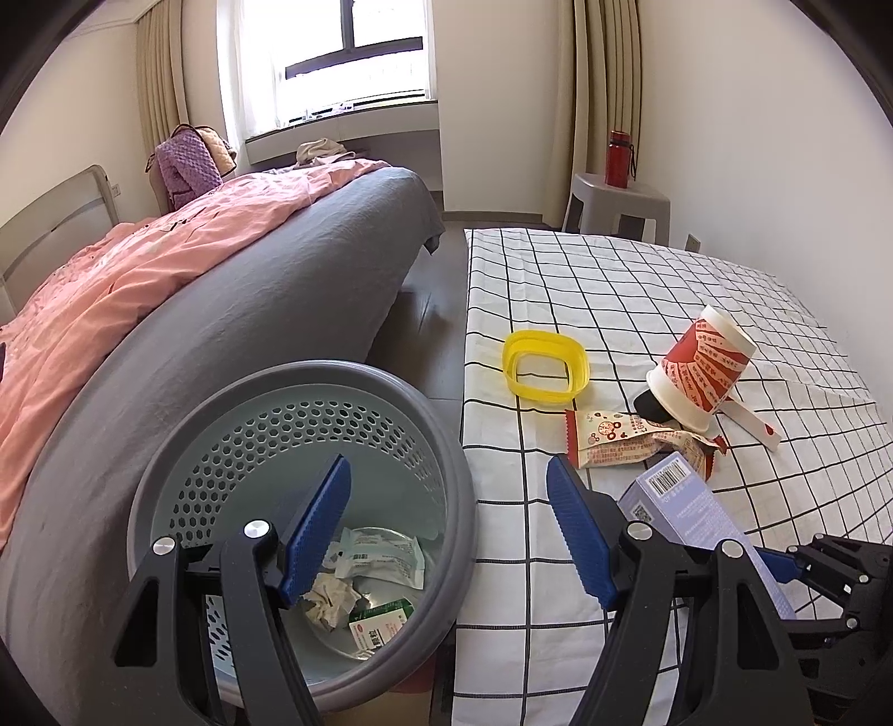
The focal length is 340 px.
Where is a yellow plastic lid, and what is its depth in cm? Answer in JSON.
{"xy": [556, 346], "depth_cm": 28.9}
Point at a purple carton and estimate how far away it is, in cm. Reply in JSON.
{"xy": [668, 497], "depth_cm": 15.5}
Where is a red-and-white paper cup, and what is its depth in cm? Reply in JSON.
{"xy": [692, 379], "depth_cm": 20.1}
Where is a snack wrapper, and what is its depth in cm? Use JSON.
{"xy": [600, 437], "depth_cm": 21.6}
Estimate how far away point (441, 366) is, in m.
1.023
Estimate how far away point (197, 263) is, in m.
0.401
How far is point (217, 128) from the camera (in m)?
1.438
